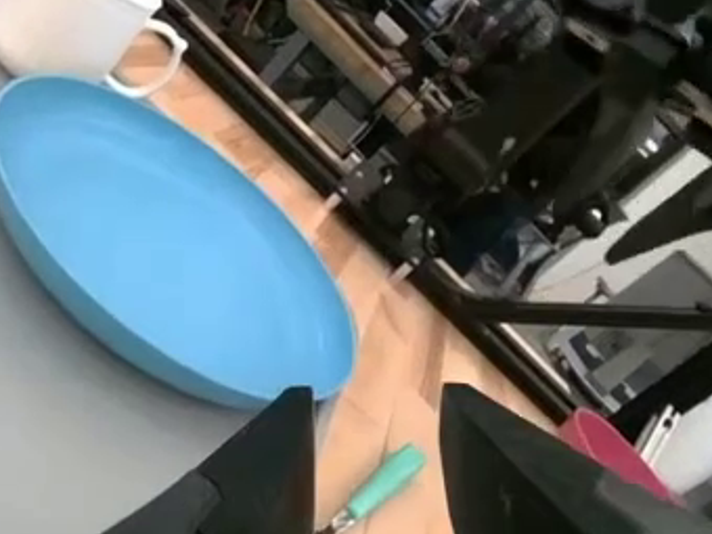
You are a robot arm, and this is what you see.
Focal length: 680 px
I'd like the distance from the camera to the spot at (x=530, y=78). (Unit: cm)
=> 64.4 cm.
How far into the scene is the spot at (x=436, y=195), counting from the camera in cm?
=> Roughly 73.7 cm from the viewpoint.
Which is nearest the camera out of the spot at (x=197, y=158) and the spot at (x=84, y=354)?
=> I'd say the spot at (x=84, y=354).
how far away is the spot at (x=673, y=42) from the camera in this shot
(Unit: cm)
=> Maybe 31.4 cm.
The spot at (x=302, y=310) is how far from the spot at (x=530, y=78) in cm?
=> About 33.5 cm, straight-line.
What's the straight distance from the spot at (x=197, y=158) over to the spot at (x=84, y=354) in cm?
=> Somewhere around 23.1 cm.
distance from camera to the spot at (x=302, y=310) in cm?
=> Looks like 46.8 cm.
